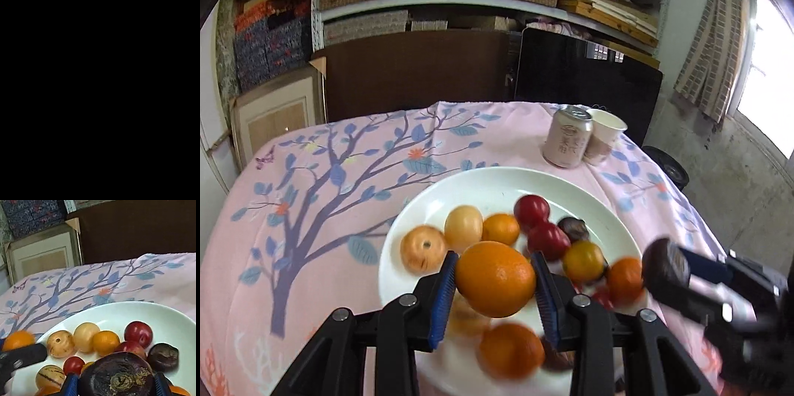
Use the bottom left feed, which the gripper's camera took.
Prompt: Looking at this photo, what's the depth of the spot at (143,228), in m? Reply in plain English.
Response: The camera sees the spot at (143,228) at a depth of 1.046 m.

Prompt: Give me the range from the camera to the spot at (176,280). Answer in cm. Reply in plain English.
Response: The depth of the spot at (176,280) is 41.2 cm.

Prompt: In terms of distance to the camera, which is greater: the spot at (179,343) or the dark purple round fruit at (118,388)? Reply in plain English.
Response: Of the two, the spot at (179,343) and the dark purple round fruit at (118,388), the farther is the spot at (179,343).

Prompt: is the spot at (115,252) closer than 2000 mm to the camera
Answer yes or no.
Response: yes

